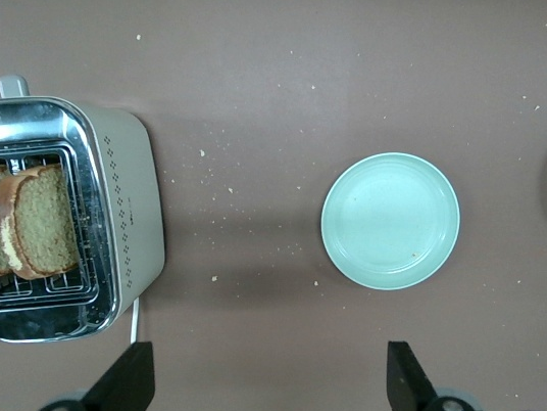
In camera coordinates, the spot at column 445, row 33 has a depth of 53.0 centimetres.
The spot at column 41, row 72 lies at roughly 55.6 centimetres from the camera.
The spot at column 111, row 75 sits 55.4 centimetres from the camera.
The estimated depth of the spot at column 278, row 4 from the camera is 53.2 centimetres.
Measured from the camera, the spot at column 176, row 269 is 59.5 centimetres away.
